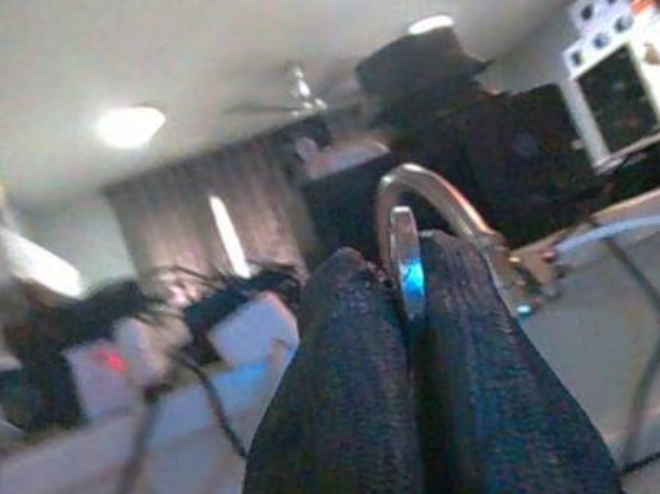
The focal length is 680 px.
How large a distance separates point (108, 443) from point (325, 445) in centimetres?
49.4

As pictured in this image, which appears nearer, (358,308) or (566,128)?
(358,308)

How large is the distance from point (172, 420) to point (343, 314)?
18.83 inches

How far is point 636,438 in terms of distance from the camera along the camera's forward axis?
23.81 inches

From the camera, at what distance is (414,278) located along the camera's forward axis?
8.4cm

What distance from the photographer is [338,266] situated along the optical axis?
0.09 m

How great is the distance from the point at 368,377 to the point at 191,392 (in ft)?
1.58

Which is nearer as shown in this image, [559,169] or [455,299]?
[455,299]

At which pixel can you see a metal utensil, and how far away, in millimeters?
(401, 240), 88 millimeters

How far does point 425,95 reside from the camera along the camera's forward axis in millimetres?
752

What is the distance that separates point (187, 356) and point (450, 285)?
48.8 cm

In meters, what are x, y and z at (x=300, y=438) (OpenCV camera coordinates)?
(-0.003, 0.019, 0.066)

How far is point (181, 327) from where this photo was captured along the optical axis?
1.843ft

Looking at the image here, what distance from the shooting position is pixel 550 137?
694 millimetres

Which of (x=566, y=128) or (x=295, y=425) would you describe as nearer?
(x=295, y=425)

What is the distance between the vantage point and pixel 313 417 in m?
0.07

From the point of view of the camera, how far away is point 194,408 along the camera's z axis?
0.53 m

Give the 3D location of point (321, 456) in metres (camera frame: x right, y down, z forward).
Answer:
(-0.001, 0.019, 0.062)
